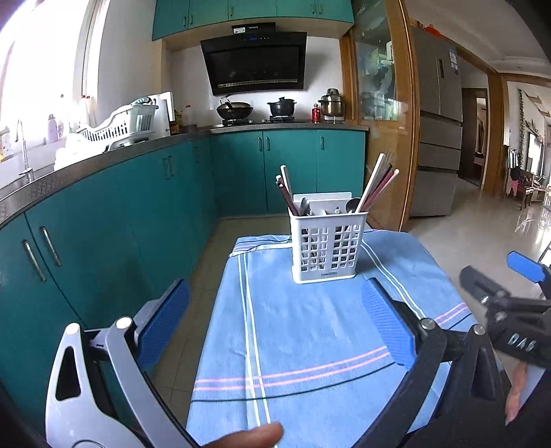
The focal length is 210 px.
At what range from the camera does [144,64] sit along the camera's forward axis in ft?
3.824

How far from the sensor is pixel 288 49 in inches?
55.70

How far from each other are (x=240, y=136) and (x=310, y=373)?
1593mm

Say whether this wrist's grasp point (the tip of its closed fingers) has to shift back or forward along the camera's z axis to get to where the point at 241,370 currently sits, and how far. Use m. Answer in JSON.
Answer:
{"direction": "forward", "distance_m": 0.122}

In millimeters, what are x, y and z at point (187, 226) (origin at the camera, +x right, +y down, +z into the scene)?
(-497, 46, 1123)

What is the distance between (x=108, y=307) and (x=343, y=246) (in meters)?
0.654

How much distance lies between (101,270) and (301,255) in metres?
0.550

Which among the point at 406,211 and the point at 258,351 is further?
the point at 406,211

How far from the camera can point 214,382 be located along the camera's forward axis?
230 millimetres

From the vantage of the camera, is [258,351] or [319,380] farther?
[258,351]

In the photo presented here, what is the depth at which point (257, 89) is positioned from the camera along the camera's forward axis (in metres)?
1.775

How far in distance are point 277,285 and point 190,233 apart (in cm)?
89.8

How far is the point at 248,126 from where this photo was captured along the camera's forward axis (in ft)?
4.931

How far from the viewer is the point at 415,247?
49.5 centimetres

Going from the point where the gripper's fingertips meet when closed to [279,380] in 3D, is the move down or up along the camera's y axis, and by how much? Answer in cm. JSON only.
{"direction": "down", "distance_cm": 19.6}

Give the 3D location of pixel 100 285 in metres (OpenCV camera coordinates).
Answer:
(-0.493, 0.186, 0.419)

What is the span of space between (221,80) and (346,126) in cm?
123.4

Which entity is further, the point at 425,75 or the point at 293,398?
the point at 425,75

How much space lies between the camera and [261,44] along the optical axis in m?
1.336

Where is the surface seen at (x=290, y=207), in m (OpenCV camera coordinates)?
(0.025, -0.019, 0.356)

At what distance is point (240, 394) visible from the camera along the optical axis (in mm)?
214

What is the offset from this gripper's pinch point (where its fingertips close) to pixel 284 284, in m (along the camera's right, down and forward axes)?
(0.019, 0.103, 0.299)

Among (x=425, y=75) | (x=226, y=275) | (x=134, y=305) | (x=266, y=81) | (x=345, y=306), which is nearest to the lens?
(x=345, y=306)

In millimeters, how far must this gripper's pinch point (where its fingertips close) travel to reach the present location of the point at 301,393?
225

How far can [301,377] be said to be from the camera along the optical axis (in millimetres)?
240

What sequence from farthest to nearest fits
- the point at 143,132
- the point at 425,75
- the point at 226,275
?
the point at 425,75, the point at 143,132, the point at 226,275

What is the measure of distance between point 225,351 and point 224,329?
0.154ft
